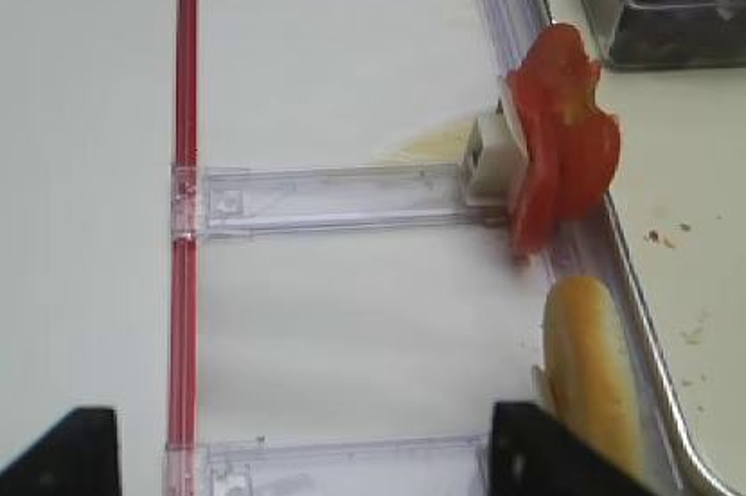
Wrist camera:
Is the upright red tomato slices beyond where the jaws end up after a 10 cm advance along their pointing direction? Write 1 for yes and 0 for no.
1

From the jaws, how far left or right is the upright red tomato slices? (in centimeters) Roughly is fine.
Right by 11 cm.

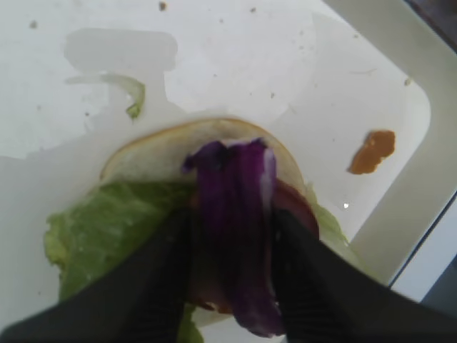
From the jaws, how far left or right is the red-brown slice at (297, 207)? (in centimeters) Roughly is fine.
Right by 2 cm.

